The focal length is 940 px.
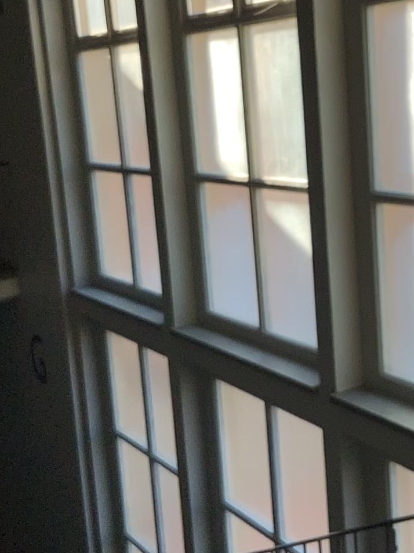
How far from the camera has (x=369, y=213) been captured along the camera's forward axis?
410 centimetres

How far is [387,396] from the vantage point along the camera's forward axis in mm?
4140

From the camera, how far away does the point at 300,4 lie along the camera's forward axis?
4.00m

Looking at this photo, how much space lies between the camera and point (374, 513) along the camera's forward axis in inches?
173

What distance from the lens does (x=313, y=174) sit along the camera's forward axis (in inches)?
161

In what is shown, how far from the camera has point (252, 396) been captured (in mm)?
4870

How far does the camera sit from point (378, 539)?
442 cm

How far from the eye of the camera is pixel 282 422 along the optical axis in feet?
15.4
